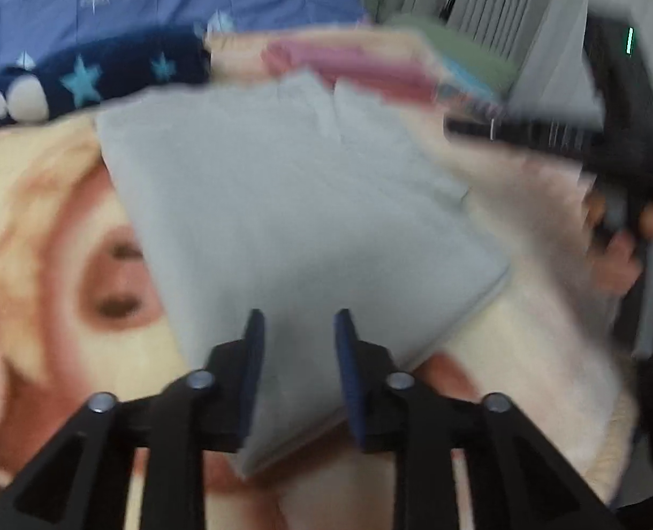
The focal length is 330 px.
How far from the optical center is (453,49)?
84.3cm

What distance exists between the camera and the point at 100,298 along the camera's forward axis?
0.151 m

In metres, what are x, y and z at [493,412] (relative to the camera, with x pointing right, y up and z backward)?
(0.043, -0.038, -0.069)

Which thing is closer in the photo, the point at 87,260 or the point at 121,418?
the point at 121,418

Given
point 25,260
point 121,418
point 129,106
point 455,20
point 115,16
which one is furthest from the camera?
point 455,20

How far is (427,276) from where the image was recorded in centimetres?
19.2

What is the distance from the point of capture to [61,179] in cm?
18.8

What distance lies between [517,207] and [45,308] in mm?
377

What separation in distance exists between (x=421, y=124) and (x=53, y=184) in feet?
1.217

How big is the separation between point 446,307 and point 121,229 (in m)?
0.209

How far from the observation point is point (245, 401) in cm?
7.8

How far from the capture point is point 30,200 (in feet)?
0.552

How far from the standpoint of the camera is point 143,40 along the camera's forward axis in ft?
0.776

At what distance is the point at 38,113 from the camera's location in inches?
8.90

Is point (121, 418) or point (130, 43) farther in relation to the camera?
point (130, 43)

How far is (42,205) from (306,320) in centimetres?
20.7

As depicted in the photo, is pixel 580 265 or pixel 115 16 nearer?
pixel 580 265

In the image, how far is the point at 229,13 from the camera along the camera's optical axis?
0.734 m

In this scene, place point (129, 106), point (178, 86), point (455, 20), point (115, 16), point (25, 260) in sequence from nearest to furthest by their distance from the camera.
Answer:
point (25, 260) → point (129, 106) → point (178, 86) → point (115, 16) → point (455, 20)

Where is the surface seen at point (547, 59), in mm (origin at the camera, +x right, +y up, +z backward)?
(772, 655, -755)

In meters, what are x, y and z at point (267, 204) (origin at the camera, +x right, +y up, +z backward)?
(-0.035, 0.036, -0.193)

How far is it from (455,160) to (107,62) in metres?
0.373

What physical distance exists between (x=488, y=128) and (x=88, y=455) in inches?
9.26
